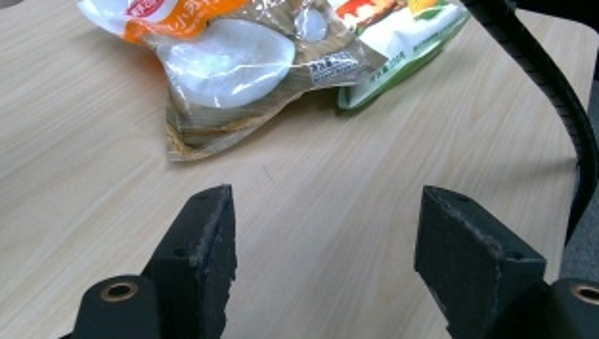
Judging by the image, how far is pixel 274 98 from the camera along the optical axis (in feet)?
0.86

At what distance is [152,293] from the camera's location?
0.214ft

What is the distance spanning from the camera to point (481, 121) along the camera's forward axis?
11.28 inches

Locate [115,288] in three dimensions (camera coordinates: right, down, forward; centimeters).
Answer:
(-3.1, 2.0, 6.7)

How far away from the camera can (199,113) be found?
0.25m

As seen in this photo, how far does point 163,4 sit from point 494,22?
0.26 meters

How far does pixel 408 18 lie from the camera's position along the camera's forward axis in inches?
11.80

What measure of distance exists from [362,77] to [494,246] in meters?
0.21

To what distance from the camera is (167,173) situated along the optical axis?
243mm

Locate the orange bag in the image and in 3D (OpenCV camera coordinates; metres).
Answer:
(240,43), at (-0.040, -0.085, 0.284)

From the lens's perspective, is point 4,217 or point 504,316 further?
point 4,217

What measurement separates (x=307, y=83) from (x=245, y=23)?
2.77 inches

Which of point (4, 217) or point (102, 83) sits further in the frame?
point (102, 83)

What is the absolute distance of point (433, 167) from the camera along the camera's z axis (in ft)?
0.83

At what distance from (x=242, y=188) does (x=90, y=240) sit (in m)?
0.08

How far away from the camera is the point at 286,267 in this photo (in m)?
0.20

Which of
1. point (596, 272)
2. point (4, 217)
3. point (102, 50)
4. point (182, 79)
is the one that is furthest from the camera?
point (596, 272)

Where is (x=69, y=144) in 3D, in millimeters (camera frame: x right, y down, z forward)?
(-145, -16, 258)
